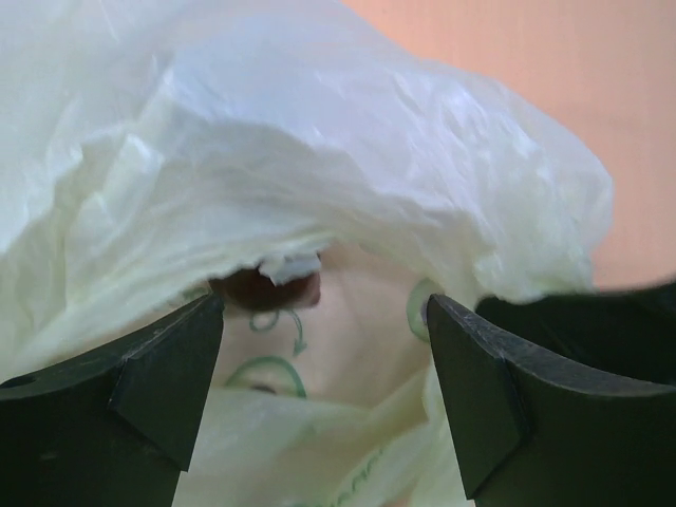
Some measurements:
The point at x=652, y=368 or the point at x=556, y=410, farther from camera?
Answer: point at x=652, y=368
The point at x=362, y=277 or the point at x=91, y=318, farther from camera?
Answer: point at x=362, y=277
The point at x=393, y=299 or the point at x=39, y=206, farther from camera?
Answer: point at x=393, y=299
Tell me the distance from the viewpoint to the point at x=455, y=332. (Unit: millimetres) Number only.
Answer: 121
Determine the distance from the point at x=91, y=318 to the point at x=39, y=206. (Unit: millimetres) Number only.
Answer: 48
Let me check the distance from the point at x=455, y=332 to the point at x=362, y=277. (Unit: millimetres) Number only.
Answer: 113
